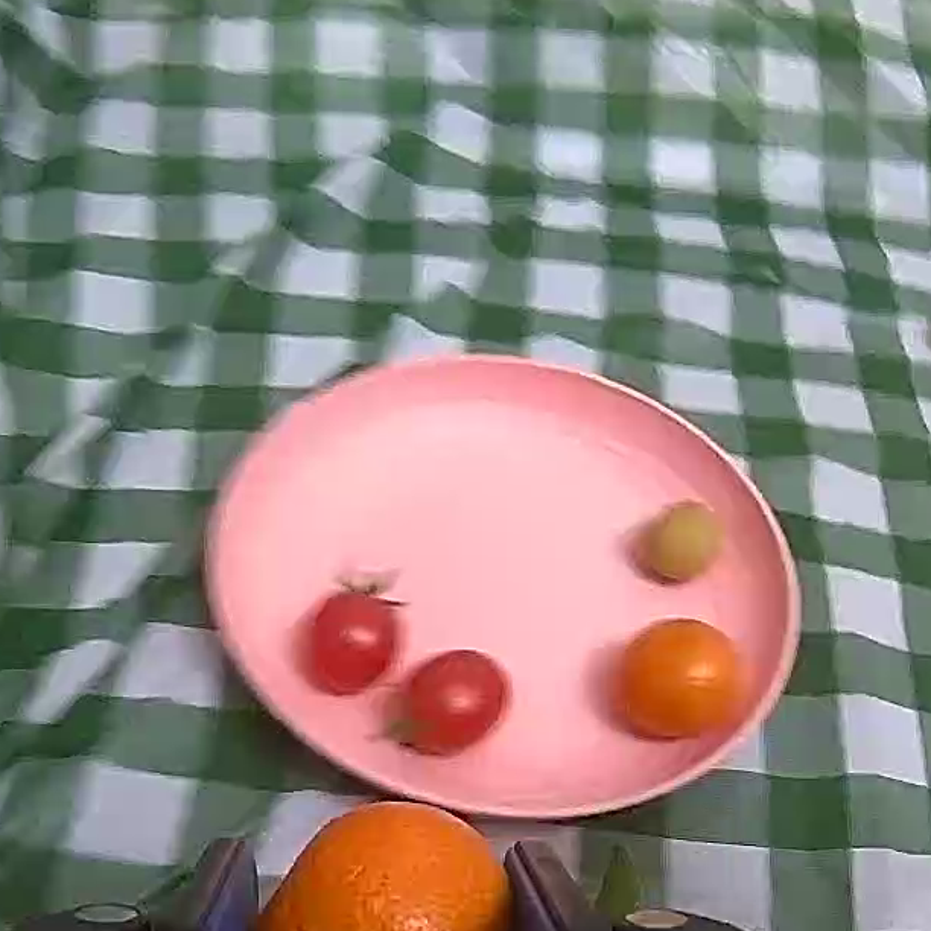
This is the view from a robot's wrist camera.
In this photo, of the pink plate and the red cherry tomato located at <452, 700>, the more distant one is the pink plate.
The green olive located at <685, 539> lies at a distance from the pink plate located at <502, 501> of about 2.8 inches.
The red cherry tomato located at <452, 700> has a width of 1.1 inches.
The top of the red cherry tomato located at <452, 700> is 1.0 inches above the tabletop.
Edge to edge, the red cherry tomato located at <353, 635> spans 1.2 inches.
